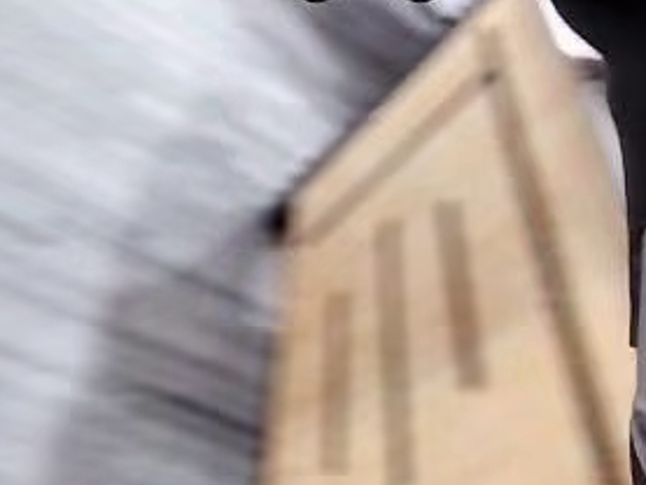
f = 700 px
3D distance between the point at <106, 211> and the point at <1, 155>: 121 mm
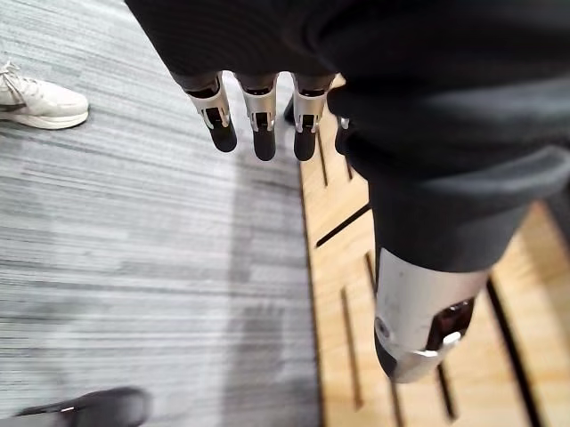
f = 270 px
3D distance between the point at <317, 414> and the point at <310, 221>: 480 mm
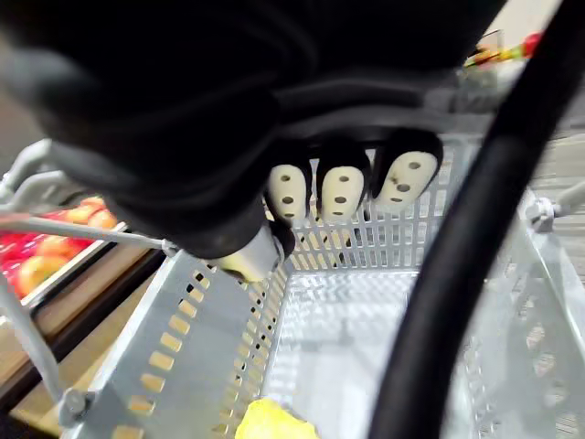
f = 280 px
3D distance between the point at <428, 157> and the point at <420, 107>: 14 mm
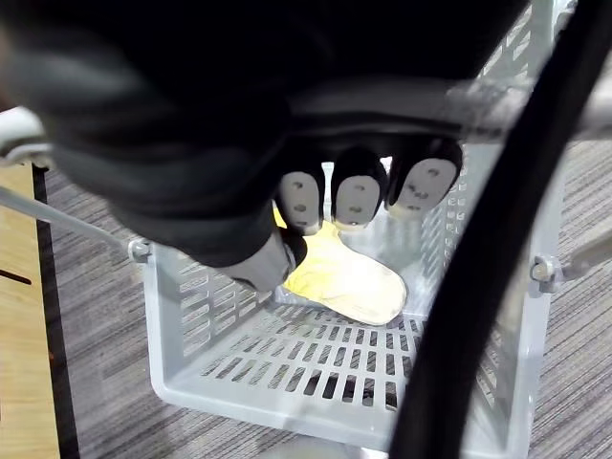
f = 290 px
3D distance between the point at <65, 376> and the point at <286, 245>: 787 mm
